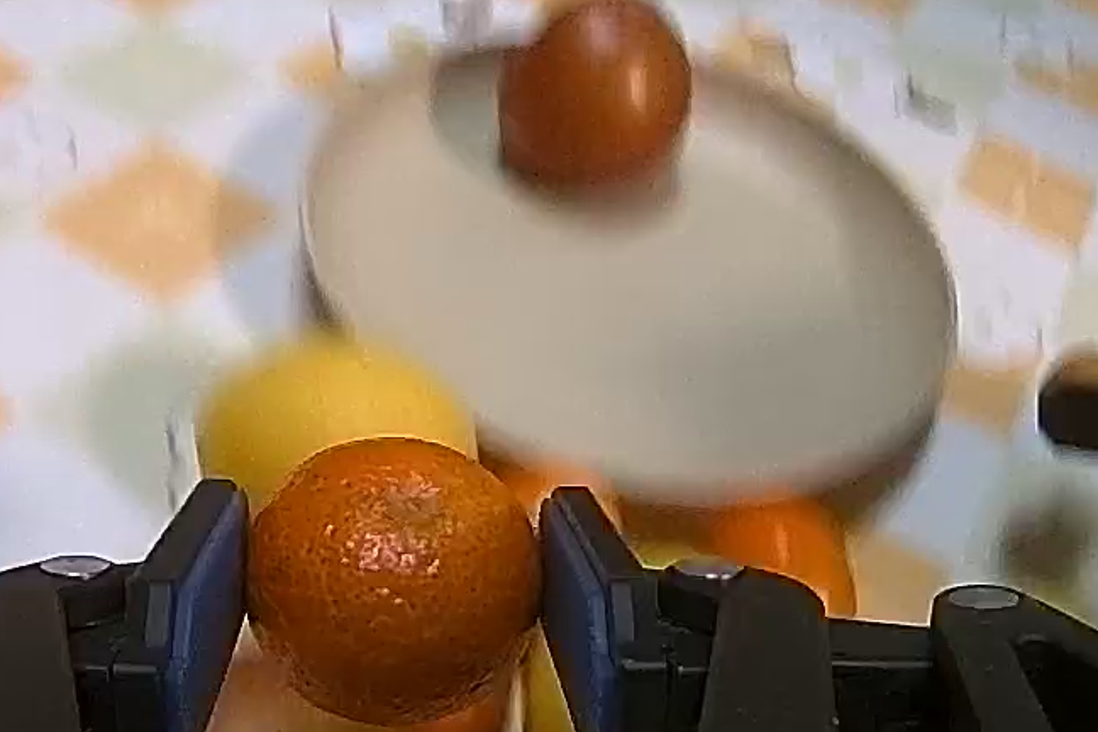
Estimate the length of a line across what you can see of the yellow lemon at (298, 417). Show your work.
True size ≈ 5.5 cm
Edge pixels: (196, 444), (439, 381)
Size in the image = √((439 − 196)² + (444 − 381)²) = 251 px
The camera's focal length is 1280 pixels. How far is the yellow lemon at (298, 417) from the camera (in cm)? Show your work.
Depth = focal length × true size / size in the image = 1280 × 5.5 / 251 = 28.0 cm
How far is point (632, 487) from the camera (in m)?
0.29
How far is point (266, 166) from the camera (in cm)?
40.6
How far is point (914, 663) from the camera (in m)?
0.09
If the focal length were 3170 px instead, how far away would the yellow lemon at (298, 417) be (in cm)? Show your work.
Depth = focal length × true size / size in the image = 3170 × 5.5 / 251 = 69.5 cm
